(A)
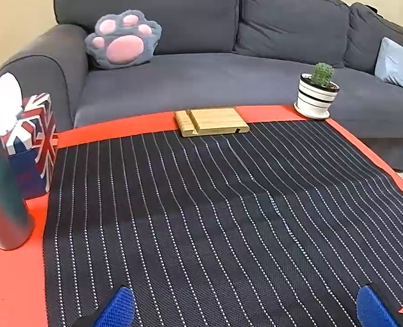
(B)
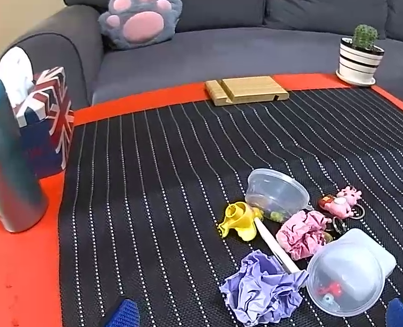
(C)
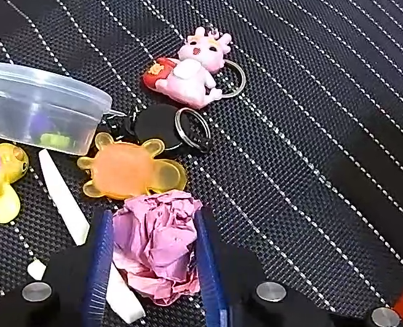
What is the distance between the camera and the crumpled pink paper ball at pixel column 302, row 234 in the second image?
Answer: Approximately 22.0 cm
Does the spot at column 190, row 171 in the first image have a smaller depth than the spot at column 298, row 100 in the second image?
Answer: Yes
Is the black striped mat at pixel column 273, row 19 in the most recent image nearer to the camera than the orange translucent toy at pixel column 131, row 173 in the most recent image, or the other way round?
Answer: The orange translucent toy
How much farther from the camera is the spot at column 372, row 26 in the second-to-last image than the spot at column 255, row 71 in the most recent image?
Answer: 98.9 cm
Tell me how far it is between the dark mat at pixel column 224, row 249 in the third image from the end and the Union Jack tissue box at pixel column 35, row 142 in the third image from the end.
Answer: Approximately 29.0 cm
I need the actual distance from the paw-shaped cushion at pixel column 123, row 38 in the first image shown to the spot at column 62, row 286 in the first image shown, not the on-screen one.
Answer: Approximately 88.8 cm
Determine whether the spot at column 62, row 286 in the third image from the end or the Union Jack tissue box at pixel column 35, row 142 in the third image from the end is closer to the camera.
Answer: The spot at column 62, row 286 in the third image from the end
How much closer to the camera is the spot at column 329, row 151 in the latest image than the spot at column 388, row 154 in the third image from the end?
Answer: 97.0 cm
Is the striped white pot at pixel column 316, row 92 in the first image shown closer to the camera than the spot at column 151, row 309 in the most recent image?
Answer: No
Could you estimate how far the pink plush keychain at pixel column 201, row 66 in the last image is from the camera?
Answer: Approximately 17.2 cm
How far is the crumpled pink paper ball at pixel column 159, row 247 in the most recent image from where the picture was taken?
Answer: Approximately 12.0 cm
